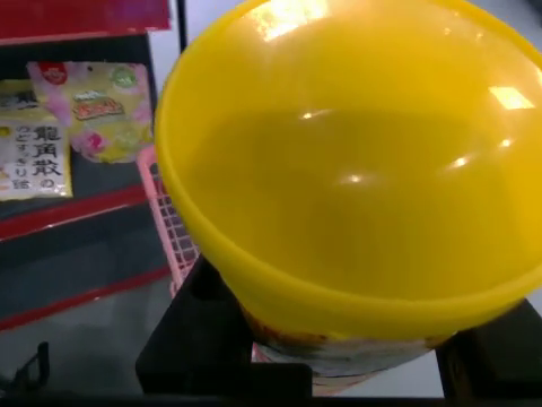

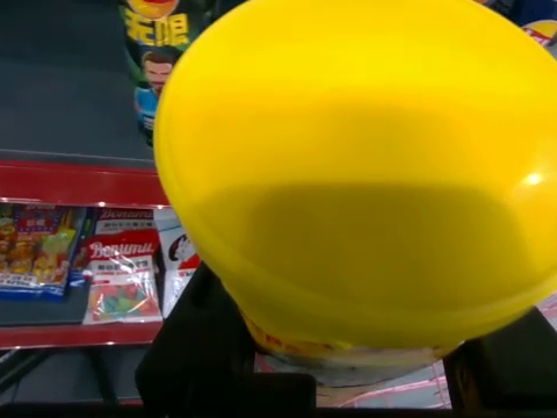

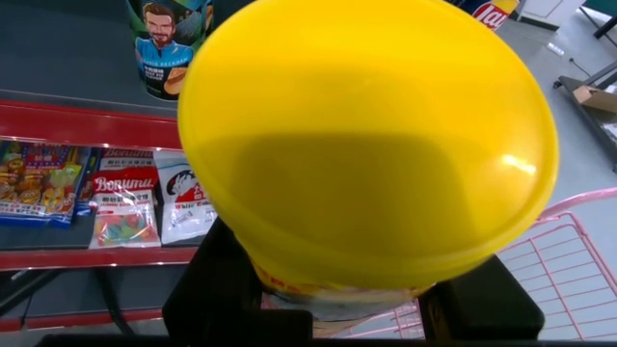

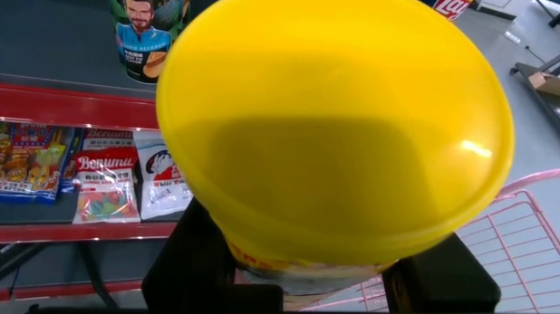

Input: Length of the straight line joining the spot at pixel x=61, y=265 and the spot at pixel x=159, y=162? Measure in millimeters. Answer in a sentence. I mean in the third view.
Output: The straight-line distance between the spot at pixel x=61, y=265 and the spot at pixel x=159, y=162 is 271 millimeters.
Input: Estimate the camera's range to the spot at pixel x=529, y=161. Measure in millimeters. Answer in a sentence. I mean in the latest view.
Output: From where the picture was taken, the spot at pixel x=529, y=161 is about 2293 millimeters away.
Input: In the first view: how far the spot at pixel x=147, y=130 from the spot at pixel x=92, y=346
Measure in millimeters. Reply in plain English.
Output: Straight-line distance, the spot at pixel x=147, y=130 to the spot at pixel x=92, y=346: 695 millimeters.
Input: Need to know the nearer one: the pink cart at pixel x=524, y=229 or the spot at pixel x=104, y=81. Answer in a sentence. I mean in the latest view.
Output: Between the pink cart at pixel x=524, y=229 and the spot at pixel x=104, y=81, the one that comes first in depth is the spot at pixel x=104, y=81.
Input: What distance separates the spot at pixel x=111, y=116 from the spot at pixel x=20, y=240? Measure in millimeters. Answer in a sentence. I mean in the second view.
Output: A straight line from the spot at pixel x=111, y=116 to the spot at pixel x=20, y=240 would be 438 millimeters long.
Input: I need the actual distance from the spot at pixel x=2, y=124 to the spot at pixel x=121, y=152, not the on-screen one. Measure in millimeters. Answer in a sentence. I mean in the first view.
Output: The segment joining the spot at pixel x=2, y=124 and the spot at pixel x=121, y=152 has a length of 215 millimeters.
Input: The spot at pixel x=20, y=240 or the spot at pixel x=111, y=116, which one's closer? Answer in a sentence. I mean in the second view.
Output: Between the spot at pixel x=20, y=240 and the spot at pixel x=111, y=116, the nearer to the camera turns out to be the spot at pixel x=111, y=116.
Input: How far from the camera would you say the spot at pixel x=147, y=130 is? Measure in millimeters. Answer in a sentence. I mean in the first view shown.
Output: From the lens, the spot at pixel x=147, y=130 is about 735 millimeters away.
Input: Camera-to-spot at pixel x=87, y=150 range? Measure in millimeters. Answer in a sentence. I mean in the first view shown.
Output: The spot at pixel x=87, y=150 lies at roughly 741 millimeters from the camera.
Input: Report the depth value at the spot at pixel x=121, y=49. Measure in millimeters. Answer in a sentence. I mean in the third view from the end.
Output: The z-distance from the camera to the spot at pixel x=121, y=49 is 488 millimeters.
